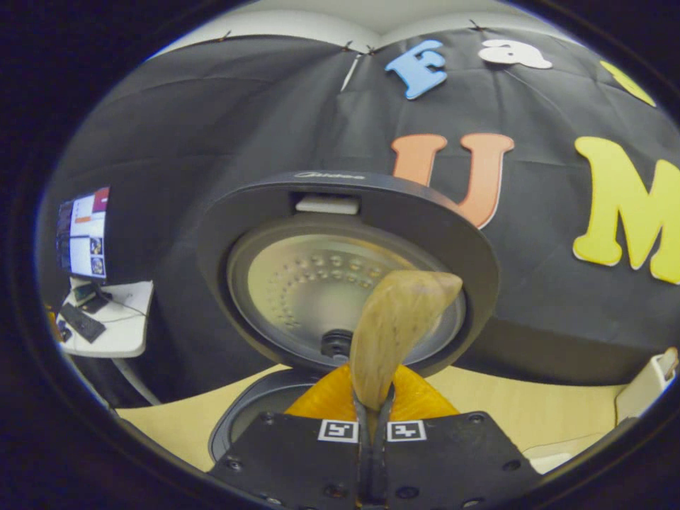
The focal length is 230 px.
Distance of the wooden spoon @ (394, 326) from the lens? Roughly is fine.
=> 0.08 m
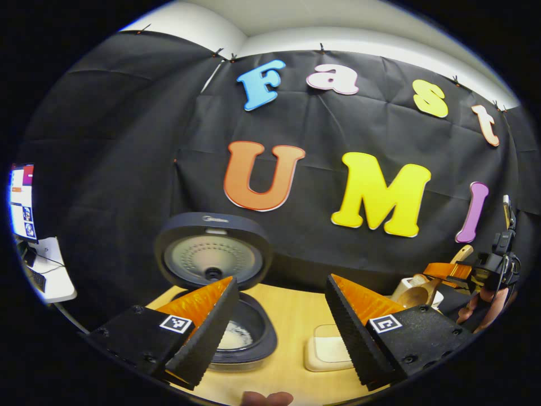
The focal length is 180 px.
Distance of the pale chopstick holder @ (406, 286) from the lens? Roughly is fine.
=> 0.41 m
